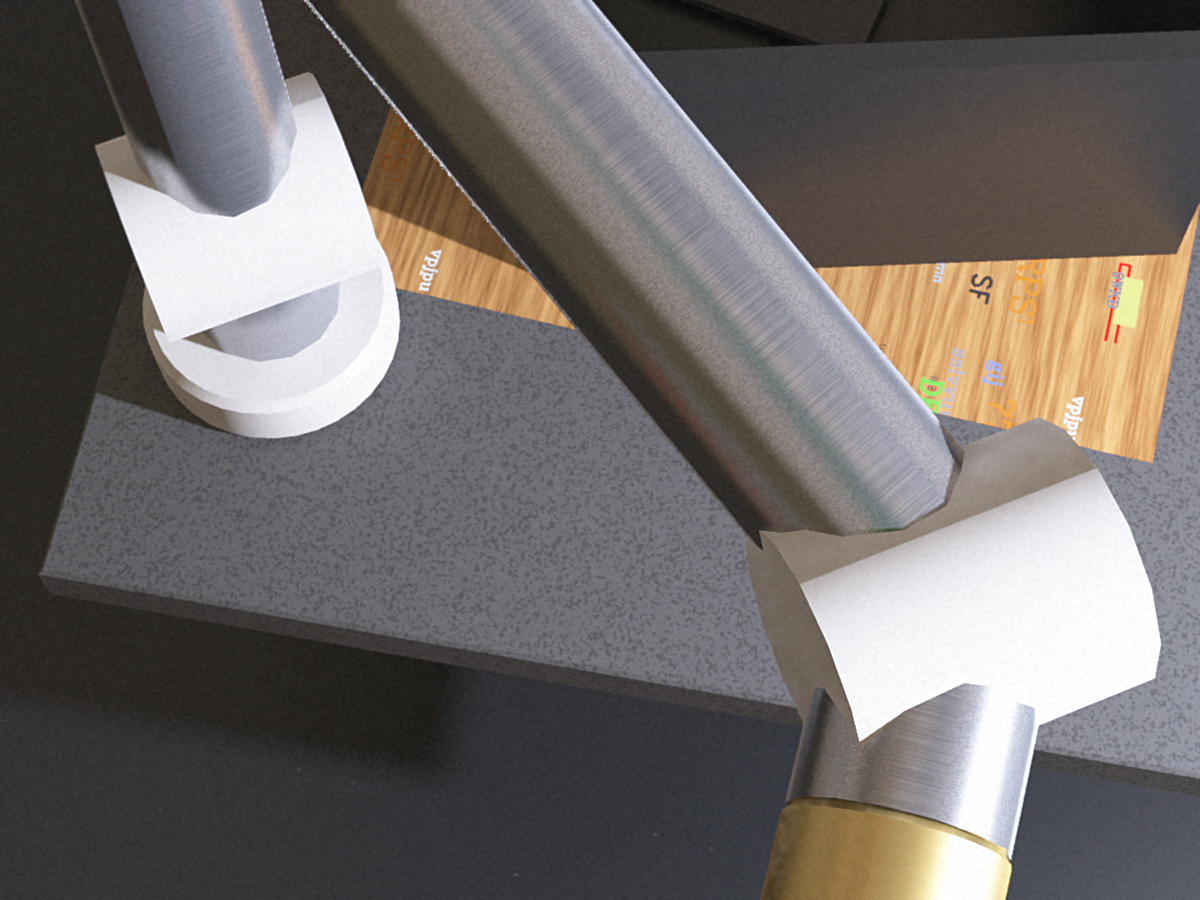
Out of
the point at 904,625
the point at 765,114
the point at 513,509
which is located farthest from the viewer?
the point at 513,509

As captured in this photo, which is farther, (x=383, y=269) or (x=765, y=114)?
(x=383, y=269)

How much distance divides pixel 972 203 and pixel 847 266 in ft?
0.250

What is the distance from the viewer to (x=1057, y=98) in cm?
97.2

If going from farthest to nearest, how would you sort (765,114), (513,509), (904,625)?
(513,509) > (765,114) > (904,625)

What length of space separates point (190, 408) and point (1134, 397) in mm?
434

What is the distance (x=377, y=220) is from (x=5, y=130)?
82.6 cm

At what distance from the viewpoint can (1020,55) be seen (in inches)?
37.38

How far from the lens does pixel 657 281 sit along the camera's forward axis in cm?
67.6

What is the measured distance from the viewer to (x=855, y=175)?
1.025 metres

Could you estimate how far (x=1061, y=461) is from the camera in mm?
683

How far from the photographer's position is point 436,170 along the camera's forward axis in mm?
1127

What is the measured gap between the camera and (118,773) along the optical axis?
1.634 m

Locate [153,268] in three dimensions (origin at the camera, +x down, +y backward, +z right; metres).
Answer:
(-0.073, -0.942, -0.181)

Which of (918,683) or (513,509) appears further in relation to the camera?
(513,509)

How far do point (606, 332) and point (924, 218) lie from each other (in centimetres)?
40.6

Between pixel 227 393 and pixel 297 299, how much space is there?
6.2 centimetres

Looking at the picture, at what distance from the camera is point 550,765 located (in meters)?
1.632

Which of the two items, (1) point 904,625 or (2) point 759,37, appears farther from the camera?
(2) point 759,37

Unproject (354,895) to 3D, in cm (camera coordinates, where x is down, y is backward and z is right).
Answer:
(30.5, -159.7, -16.8)

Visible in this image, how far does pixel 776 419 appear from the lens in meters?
0.675

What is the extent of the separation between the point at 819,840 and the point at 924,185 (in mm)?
447

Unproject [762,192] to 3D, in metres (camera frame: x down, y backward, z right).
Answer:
(-0.114, -1.035, 0.072)
